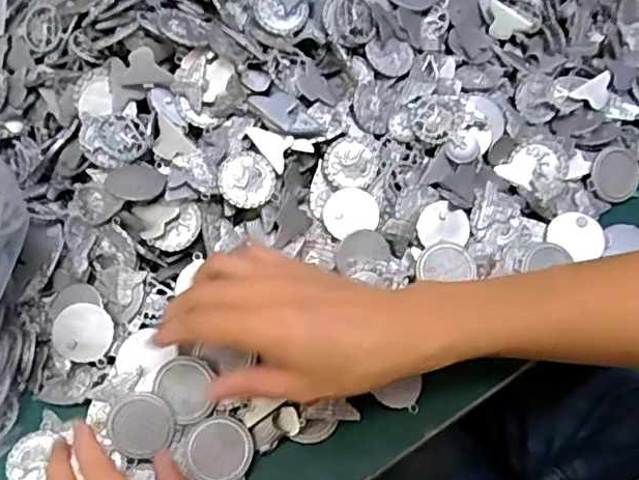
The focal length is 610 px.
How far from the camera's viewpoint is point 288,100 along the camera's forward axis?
0.413m

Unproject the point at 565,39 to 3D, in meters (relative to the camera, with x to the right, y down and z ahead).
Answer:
(0.203, -0.165, 0.505)

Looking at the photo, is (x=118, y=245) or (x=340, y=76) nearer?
(x=118, y=245)

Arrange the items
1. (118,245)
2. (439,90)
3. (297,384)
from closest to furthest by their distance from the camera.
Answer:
1. (297,384)
2. (118,245)
3. (439,90)

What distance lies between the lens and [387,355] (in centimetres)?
30.3

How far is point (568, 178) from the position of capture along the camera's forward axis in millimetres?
461

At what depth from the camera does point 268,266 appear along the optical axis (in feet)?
1.095

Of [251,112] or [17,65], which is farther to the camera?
[17,65]

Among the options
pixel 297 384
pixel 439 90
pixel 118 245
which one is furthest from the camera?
pixel 439 90

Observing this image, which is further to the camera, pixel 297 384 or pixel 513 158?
pixel 513 158

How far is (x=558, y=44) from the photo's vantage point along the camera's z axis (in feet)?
1.659

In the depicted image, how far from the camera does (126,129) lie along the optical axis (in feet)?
1.373

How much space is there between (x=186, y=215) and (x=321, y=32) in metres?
0.161

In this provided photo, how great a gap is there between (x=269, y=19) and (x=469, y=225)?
0.197m

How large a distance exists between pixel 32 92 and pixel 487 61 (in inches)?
13.70

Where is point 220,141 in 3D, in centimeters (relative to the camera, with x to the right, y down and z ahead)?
(-6.9, -6.8, 42.0)

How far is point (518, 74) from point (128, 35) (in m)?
0.294

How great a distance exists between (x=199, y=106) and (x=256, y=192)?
0.073 metres

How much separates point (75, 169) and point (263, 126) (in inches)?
5.13

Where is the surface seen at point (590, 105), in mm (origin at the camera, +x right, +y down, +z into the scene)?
(214, -106, 481)

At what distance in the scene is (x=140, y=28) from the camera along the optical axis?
0.409 m

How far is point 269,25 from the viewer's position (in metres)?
0.417

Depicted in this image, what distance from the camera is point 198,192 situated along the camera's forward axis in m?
0.401
